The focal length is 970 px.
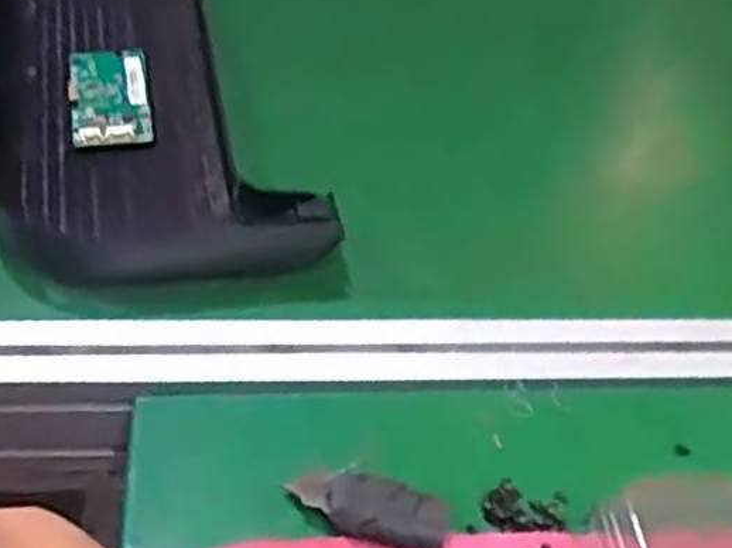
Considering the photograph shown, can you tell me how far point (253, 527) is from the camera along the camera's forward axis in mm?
430

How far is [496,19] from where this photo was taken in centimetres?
109.6

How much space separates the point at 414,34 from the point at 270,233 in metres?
0.68

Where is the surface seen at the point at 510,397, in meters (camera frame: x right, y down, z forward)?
(0.071, 0.061, 0.485)

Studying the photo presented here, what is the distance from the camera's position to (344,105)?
3.760 feet

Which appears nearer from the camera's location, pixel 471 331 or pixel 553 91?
pixel 471 331

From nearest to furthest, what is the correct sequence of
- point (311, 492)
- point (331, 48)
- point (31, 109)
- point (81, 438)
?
point (311, 492) → point (81, 438) → point (31, 109) → point (331, 48)

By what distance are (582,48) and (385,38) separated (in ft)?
0.72

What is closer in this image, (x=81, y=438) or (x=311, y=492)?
(x=311, y=492)

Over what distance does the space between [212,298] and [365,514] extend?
16.1cm

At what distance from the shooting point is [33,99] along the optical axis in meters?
0.63

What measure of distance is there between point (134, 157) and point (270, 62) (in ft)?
1.74

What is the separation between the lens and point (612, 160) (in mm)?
1145

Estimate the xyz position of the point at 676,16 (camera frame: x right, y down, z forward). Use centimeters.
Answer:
(31.7, -26.4, 104.6)

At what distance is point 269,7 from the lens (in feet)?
3.45

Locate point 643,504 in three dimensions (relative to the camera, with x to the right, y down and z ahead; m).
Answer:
(0.114, 0.095, 0.407)

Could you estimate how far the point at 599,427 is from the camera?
476mm

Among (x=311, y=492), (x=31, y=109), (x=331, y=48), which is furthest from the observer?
(x=331, y=48)

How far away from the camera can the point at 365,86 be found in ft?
3.83

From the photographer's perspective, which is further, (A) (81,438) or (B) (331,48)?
(B) (331,48)

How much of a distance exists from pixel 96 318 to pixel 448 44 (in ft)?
2.37

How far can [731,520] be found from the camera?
0.42m

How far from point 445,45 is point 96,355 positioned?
0.75m
